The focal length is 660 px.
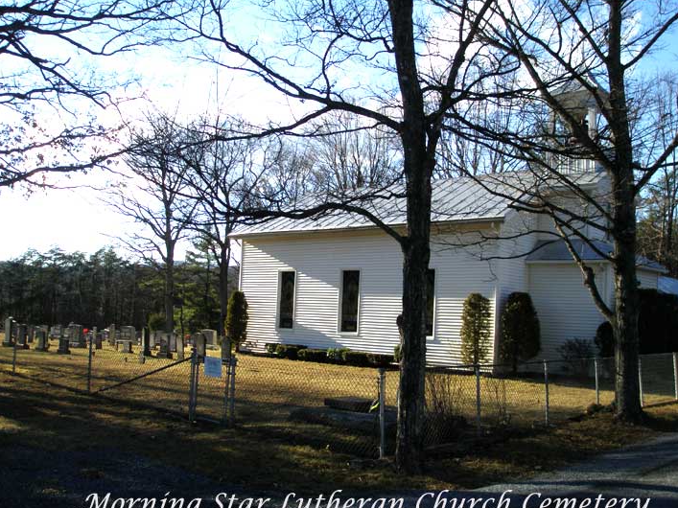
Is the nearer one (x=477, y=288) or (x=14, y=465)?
(x=14, y=465)

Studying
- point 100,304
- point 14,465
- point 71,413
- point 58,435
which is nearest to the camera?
point 14,465

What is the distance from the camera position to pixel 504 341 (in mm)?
19911

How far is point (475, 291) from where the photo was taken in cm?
2066

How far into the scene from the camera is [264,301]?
26.6m

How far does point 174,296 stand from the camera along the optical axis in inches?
1915

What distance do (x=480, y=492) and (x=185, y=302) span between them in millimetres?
43469

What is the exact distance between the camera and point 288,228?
1003 inches

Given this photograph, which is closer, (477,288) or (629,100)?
(629,100)

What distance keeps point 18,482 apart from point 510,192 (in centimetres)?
1278

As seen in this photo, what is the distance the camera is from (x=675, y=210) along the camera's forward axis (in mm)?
43576

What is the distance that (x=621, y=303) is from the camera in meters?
12.3

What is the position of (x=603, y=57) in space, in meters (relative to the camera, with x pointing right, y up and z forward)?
(4.20, 3.11, 10.39)

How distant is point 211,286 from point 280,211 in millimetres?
42523

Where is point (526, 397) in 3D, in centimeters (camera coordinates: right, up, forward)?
(444, -340, 1564)

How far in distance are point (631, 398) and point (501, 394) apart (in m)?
4.03

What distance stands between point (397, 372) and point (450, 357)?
7.33ft

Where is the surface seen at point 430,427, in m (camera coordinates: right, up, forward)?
(1.30, -2.49, 9.45)

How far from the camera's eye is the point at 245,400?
13.6 metres

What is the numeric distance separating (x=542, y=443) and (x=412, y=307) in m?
3.70

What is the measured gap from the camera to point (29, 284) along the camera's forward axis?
156 feet

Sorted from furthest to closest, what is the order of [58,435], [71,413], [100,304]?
[100,304]
[71,413]
[58,435]

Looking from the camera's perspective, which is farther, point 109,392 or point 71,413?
point 109,392
